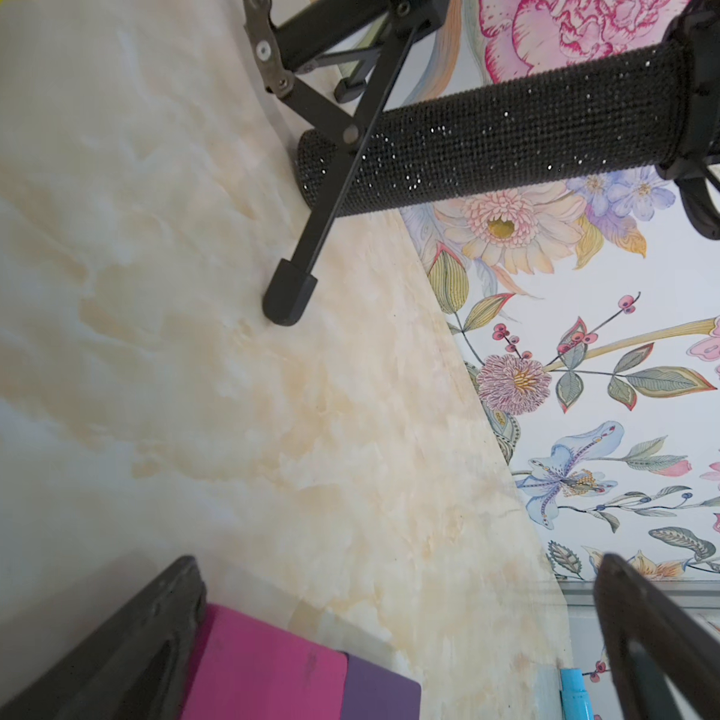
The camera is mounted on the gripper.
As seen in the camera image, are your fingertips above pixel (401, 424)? no
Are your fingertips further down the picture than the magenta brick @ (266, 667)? no
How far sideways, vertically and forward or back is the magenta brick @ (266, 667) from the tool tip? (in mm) left 35, down 27, back 4
